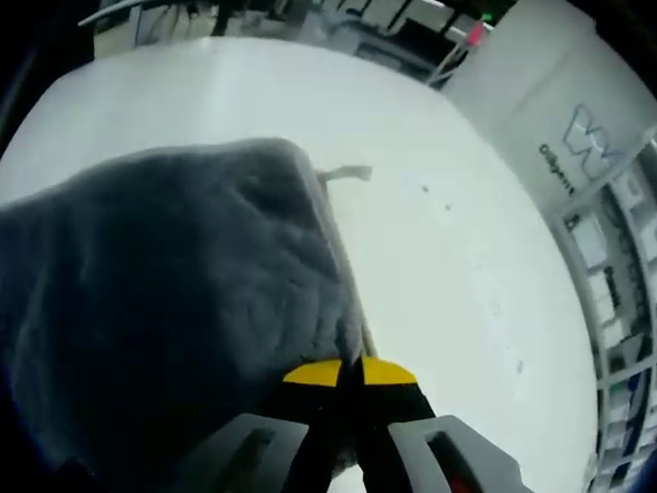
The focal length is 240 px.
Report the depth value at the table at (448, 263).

7.9 in or so.

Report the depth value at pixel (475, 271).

8.4 in or so.

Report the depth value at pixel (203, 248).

4.5 in or so.

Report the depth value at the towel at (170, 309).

3.7 in or so.

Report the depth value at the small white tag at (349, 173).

8.0 in or so.

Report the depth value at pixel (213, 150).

6.3 in or so.

